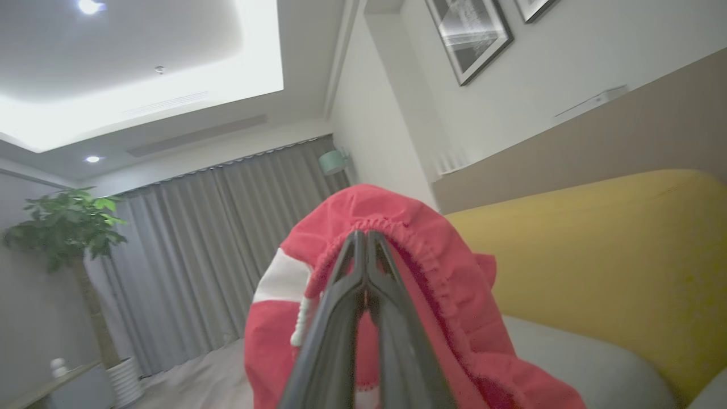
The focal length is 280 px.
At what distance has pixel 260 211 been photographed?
11.235 ft

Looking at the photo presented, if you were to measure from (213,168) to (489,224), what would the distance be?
334.1 cm

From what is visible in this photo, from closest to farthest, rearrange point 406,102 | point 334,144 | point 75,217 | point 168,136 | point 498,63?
point 498,63 < point 406,102 < point 75,217 < point 168,136 < point 334,144

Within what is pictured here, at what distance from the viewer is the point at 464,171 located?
1488 mm

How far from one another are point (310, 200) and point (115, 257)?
2263 mm

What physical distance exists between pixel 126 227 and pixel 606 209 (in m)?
4.063

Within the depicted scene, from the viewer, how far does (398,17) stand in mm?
1942

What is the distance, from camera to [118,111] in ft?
7.510

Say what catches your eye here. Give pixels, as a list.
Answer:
- garment (443, 256)

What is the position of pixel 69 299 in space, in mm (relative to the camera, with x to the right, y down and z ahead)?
(-2602, 730, 2314)

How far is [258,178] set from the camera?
3474 millimetres

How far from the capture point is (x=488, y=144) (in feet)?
5.298

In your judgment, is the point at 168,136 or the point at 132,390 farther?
the point at 168,136

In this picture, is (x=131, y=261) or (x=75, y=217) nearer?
(x=75, y=217)

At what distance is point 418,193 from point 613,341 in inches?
57.60

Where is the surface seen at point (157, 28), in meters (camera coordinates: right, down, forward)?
(-1.338, -1.219, 1.721)

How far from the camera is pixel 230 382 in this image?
2042 mm

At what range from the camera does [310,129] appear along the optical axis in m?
3.669
